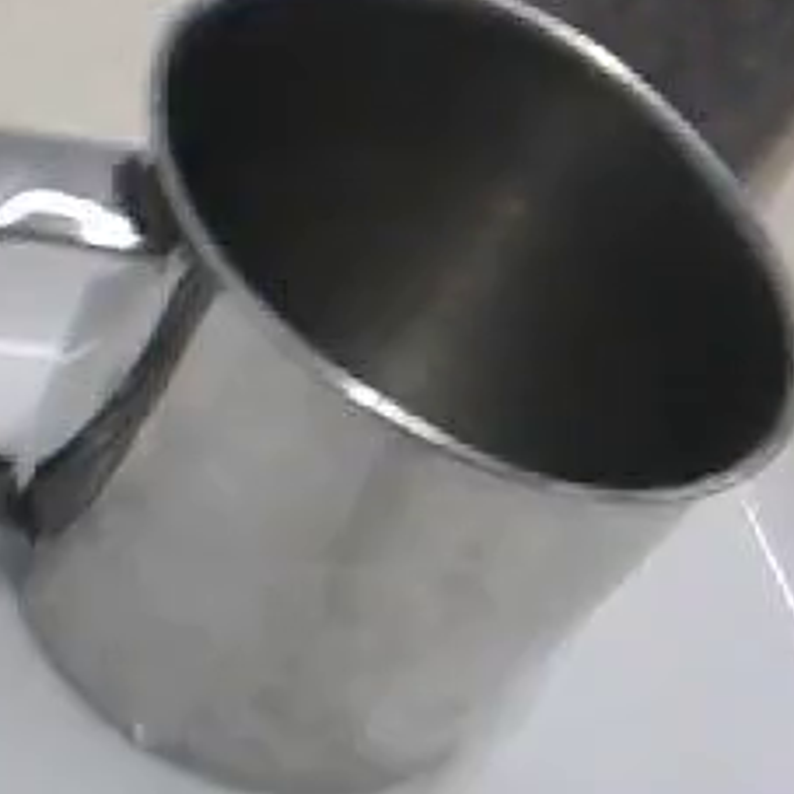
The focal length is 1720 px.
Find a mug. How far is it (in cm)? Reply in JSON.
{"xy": [477, 327], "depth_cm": 24.9}
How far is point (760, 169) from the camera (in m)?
0.30
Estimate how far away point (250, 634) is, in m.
0.21
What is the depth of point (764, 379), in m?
0.21
